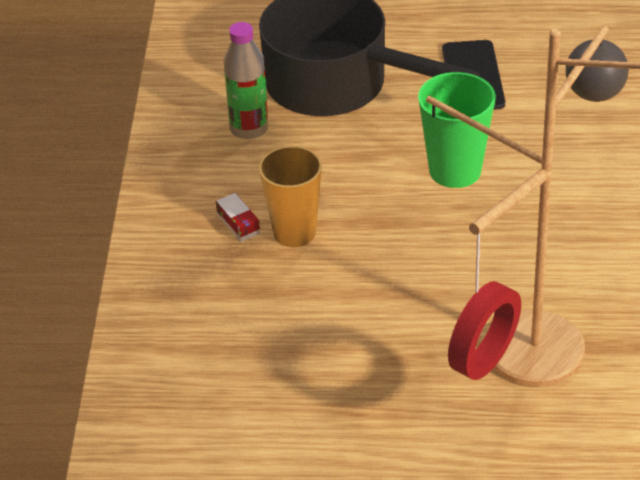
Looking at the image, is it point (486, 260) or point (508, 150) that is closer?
point (486, 260)

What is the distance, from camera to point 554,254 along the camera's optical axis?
2.251 m

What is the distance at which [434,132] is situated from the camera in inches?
79.75

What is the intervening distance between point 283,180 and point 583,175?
39.3cm

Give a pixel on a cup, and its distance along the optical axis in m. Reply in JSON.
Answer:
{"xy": [292, 193], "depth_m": 2.202}

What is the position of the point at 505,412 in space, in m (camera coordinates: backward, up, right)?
(-2.068, -0.195, 0.210)

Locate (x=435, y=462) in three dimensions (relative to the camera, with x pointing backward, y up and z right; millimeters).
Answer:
(-2019, -246, 128)

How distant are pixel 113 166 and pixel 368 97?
4.692 feet

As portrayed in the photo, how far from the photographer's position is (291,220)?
2.239 meters

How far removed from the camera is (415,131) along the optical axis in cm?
243.1

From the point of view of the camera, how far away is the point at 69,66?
4.064 m

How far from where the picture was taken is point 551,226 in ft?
7.504

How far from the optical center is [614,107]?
245.2cm

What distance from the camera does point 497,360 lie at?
78.12 inches

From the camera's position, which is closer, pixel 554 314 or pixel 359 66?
pixel 554 314

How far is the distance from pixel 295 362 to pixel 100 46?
2112mm

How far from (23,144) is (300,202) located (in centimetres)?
177.1

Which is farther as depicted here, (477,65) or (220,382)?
(477,65)
